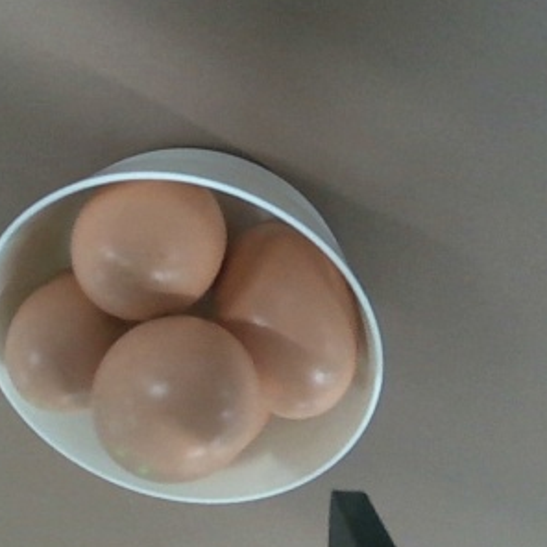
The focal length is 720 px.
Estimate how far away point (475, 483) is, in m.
0.27
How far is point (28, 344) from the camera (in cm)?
21.0
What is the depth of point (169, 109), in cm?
21.9
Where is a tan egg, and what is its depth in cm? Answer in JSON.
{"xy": [178, 407], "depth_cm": 17.7}
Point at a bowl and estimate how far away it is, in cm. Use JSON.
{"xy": [289, 453], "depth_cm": 22.9}
